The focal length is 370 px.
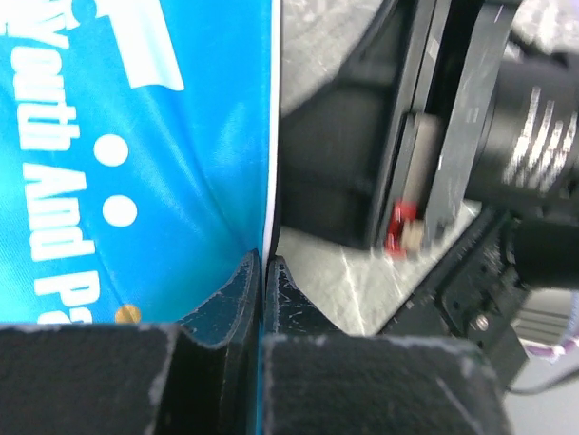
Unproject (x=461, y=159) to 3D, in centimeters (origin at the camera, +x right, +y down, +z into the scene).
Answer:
(5.5, -1.8, 11.8)

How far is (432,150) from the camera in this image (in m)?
0.12

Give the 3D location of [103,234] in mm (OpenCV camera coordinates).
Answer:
(-81, 7, 160)

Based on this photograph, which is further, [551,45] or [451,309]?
[551,45]

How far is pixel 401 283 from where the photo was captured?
263 mm

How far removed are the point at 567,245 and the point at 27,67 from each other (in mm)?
334

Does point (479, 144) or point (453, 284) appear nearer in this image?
point (479, 144)

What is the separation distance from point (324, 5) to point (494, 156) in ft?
0.59

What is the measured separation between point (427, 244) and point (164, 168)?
0.382ft

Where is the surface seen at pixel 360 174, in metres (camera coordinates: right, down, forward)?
(0.026, -0.015, 0.135)

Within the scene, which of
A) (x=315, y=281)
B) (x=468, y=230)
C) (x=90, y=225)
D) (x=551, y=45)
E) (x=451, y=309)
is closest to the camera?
(x=90, y=225)

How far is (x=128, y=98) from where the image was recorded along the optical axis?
16.7 cm

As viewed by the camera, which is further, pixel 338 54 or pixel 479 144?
pixel 338 54

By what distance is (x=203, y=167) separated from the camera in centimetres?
17.1

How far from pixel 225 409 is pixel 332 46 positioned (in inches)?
9.58

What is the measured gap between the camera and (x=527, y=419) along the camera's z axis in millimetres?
310

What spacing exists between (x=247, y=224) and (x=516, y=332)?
0.891 feet

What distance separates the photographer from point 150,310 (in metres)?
0.16

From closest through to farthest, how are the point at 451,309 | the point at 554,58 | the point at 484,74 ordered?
the point at 484,74 → the point at 554,58 → the point at 451,309

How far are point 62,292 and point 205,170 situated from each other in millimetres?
79

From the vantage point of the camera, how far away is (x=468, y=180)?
0.13m

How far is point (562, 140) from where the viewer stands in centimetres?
12.1

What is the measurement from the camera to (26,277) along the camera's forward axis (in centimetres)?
14.5
